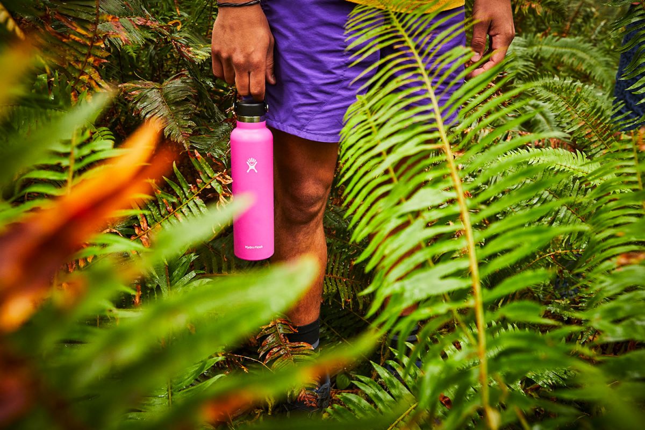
From where this photo was taken, how far away is the dark hiking shoe near (312,399), in cm? A rough figure will do. Don't use digits.
=> one hundred four centimetres
From where this photo was taken, how far away is the spot at pixel (296,216), in cm? A rough figure will do. Don't use digits.
=> one hundred thirteen centimetres
From where this photo was taken, how far away is the hydro flask bottle near (252,181), in cm? A rough figure will do. Don't use digits.
=> one hundred three centimetres
From where this photo was taken, how far away is the spot at pixel (350,52), in cm? A rough figure will do. Don't use digits.
=> one hundred five centimetres
